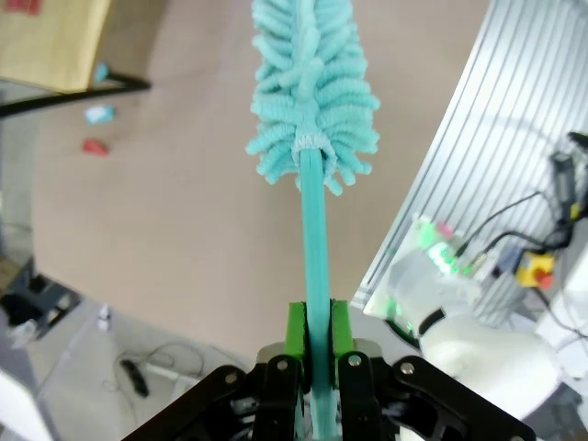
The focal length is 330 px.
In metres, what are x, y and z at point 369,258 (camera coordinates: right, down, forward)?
(0.111, 0.050, 0.512)

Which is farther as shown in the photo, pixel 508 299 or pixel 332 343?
pixel 508 299

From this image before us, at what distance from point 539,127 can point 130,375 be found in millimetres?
2413

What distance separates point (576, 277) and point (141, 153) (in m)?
0.922

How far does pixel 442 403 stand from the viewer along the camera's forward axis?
0.083 meters

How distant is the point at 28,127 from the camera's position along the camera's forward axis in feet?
4.227

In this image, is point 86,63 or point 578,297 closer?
point 86,63

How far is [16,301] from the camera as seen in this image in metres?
1.181

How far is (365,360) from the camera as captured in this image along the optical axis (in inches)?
4.08

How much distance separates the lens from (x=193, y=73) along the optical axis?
40.0cm

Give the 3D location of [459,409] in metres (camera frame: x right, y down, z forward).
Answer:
(0.047, 0.053, 0.079)

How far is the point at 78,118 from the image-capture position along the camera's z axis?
1.370 ft

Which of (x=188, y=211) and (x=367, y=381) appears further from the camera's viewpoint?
(x=188, y=211)

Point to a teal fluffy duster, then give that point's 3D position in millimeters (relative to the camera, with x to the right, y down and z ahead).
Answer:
(313,91), at (7, -58, 136)

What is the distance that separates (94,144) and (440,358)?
2.053 ft

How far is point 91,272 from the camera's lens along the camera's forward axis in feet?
1.740

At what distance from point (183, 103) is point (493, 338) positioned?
0.540 metres

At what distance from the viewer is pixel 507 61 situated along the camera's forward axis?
499 mm
